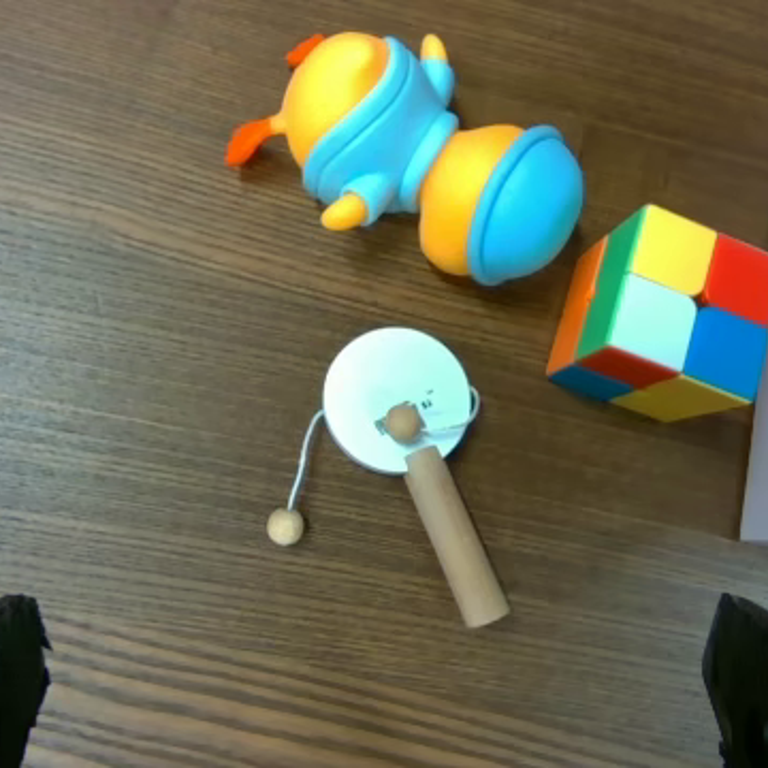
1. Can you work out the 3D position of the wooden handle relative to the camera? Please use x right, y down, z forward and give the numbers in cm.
(2.9, 6.0, 22.0)
